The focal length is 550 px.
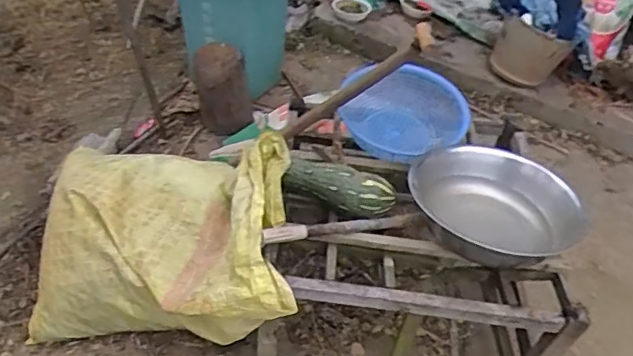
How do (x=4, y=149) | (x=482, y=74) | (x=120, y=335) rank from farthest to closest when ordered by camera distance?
(x=482, y=74) → (x=4, y=149) → (x=120, y=335)

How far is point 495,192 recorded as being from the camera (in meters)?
1.244

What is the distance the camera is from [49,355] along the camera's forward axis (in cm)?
137.4

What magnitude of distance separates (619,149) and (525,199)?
113.8cm

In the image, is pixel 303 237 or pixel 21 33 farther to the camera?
pixel 21 33

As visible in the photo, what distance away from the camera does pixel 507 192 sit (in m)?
1.239

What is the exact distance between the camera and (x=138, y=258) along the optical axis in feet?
4.184

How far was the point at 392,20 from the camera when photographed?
2.553 metres

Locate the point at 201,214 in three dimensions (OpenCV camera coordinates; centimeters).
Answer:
(-28.1, 8.8, 133.5)

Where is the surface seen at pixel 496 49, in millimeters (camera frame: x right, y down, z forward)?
(729, -521, 2284)

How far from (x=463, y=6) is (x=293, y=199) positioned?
176.6 cm

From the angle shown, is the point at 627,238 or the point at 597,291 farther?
the point at 627,238

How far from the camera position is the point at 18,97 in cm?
220.7

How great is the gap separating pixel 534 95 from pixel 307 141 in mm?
1208

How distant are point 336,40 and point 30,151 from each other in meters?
1.337

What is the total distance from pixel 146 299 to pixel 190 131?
0.908m

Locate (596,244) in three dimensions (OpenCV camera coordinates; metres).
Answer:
(0.860, 0.205, 1.735)

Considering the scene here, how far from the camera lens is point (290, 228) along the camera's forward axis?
109.1cm

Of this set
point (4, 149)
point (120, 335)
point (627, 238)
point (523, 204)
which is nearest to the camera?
point (523, 204)

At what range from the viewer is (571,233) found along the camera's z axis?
115.9 centimetres

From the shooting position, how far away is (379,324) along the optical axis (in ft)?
4.953

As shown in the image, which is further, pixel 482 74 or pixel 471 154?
pixel 482 74

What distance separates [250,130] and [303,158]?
0.643 metres
